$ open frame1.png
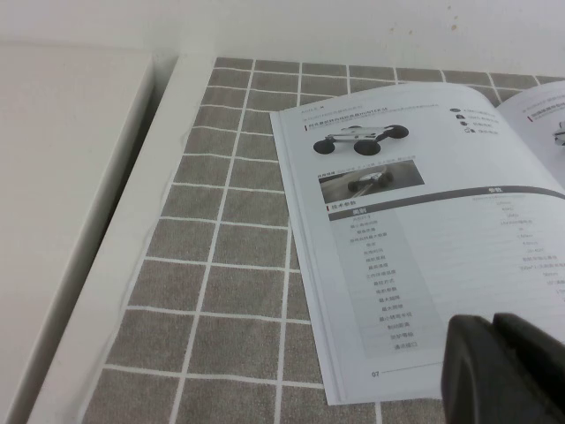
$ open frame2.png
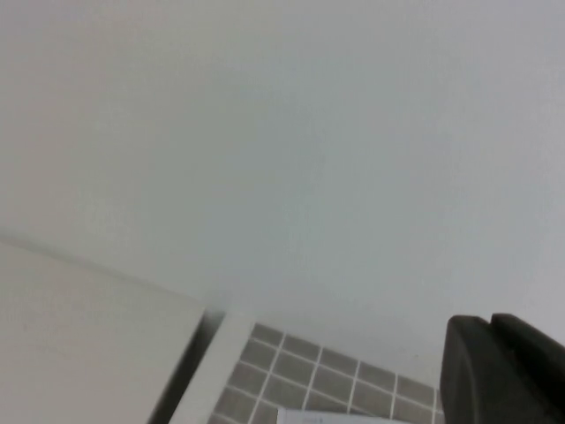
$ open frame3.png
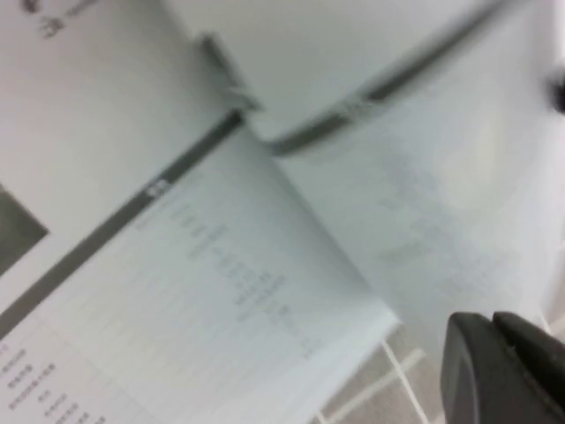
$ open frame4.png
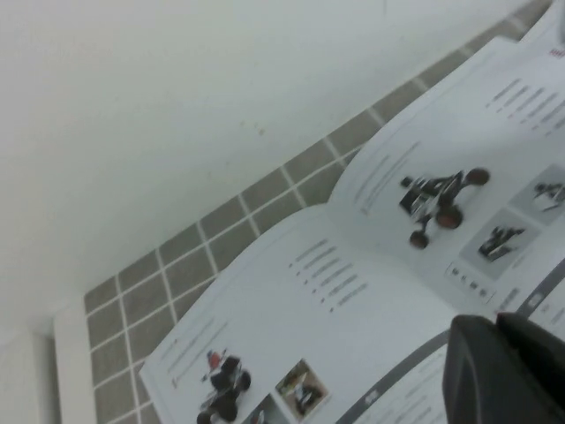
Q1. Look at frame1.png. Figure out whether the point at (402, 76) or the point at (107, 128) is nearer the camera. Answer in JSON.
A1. {"answer": "point at (107, 128)"}

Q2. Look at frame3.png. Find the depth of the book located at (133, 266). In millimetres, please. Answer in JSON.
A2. {"answer_mm": 243}

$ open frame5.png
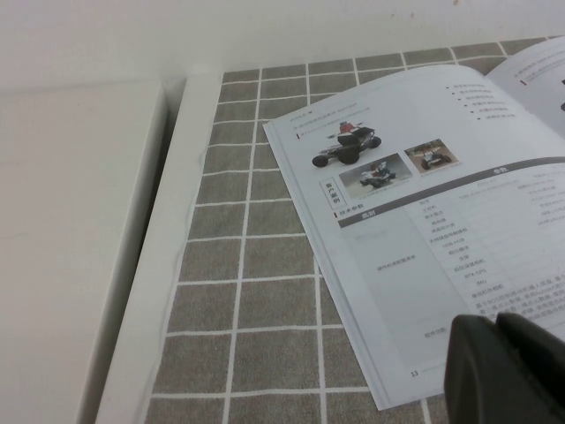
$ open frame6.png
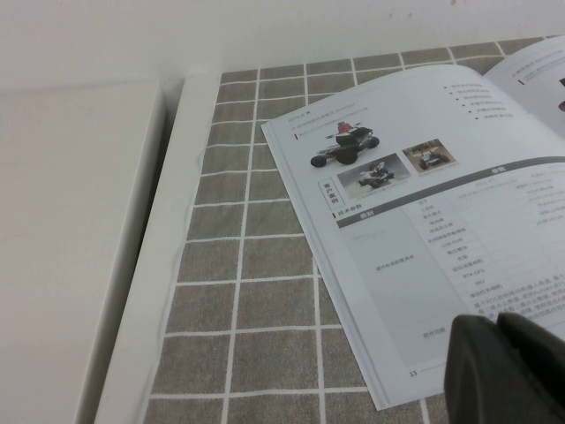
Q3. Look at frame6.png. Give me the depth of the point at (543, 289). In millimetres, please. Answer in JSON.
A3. {"answer_mm": 311}

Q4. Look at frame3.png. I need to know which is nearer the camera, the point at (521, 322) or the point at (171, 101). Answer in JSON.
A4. {"answer": "point at (521, 322)"}

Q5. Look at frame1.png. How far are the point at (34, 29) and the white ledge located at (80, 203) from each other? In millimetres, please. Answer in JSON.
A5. {"answer_mm": 284}

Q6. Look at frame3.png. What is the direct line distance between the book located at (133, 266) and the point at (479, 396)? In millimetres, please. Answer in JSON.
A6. {"answer_mm": 188}

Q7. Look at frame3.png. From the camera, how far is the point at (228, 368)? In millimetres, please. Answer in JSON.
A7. {"answer_mm": 261}

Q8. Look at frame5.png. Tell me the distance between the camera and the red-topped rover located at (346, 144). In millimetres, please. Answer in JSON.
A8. {"answer_mm": 445}

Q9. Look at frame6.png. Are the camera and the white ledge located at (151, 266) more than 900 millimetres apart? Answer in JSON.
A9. {"answer": false}

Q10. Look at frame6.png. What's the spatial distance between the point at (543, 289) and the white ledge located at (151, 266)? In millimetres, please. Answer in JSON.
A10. {"answer_mm": 251}

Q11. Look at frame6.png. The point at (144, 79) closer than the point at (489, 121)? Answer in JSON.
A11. {"answer": false}

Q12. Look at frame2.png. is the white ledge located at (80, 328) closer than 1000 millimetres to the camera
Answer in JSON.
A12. {"answer": true}

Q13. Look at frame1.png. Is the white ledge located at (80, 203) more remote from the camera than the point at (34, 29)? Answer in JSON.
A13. {"answer": false}

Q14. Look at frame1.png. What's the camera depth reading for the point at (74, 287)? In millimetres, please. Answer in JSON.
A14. {"answer_mm": 340}

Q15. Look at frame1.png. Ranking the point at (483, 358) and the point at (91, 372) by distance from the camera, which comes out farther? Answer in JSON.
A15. {"answer": "point at (91, 372)"}

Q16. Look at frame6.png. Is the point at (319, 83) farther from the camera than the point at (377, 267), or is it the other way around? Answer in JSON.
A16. {"answer": "point at (319, 83)"}

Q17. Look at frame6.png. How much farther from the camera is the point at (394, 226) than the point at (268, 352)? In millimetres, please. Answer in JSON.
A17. {"answer_mm": 59}

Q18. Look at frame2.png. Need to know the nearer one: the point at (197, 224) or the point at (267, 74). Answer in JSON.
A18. {"answer": "point at (267, 74)"}

